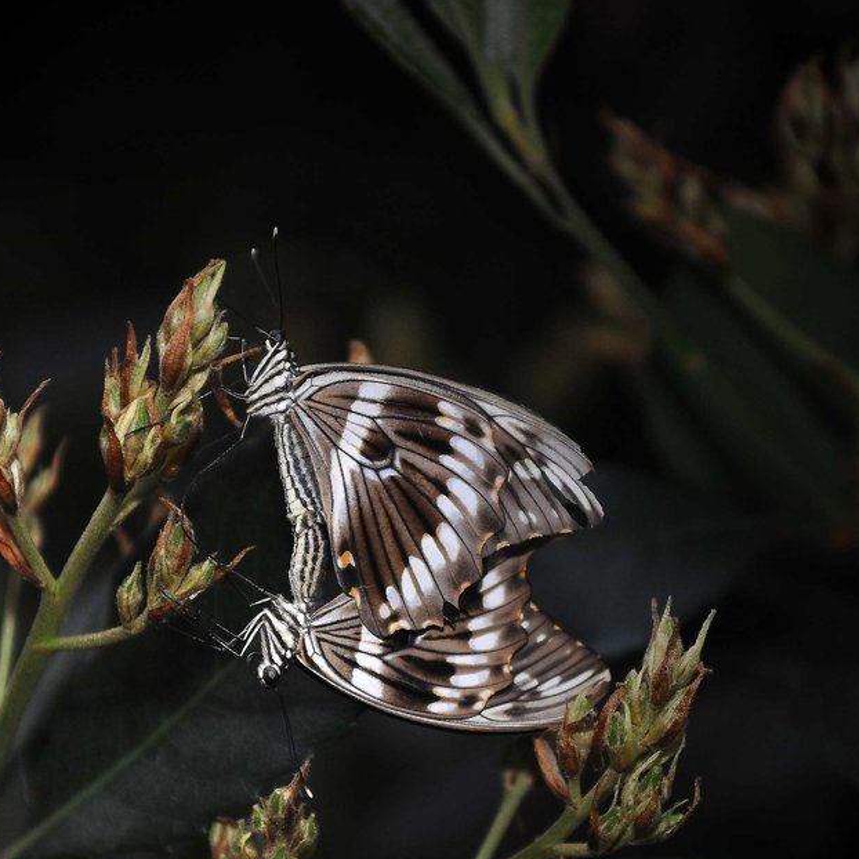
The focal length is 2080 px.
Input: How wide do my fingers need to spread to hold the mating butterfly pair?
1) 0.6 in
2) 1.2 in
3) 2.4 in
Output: 3
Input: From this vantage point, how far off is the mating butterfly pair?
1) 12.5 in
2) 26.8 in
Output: 1
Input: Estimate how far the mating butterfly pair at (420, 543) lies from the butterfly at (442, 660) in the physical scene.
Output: 0.7 in
